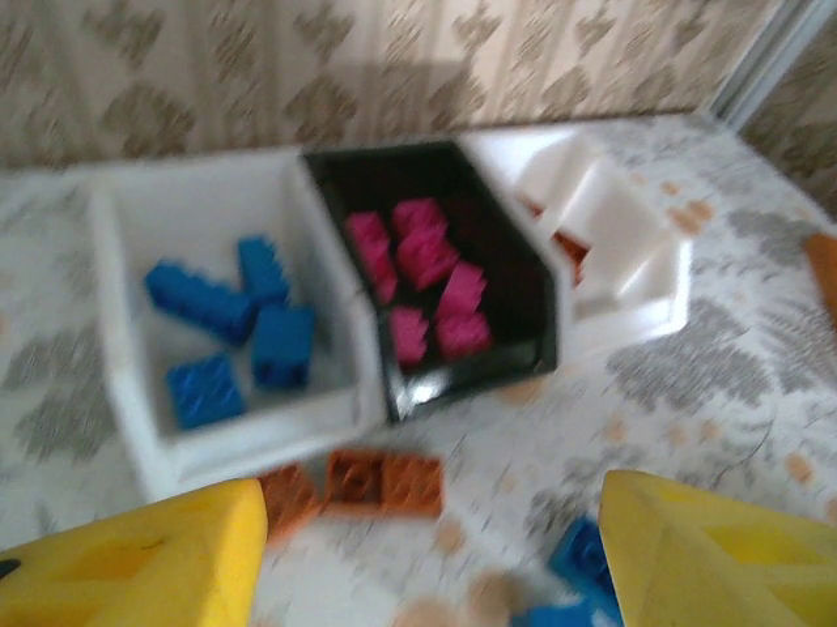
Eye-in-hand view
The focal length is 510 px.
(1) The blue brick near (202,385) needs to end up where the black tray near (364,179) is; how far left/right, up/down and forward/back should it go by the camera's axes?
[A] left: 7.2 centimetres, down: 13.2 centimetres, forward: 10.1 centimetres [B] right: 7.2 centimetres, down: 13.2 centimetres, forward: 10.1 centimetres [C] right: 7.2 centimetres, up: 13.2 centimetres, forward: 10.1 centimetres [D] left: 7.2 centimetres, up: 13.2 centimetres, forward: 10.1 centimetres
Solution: C
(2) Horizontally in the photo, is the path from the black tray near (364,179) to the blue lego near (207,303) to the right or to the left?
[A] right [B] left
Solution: B
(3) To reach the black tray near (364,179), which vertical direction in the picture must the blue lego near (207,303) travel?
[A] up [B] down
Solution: A
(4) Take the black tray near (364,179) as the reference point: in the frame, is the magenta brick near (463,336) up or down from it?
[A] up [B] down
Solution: B
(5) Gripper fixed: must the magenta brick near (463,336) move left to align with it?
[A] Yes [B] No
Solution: A
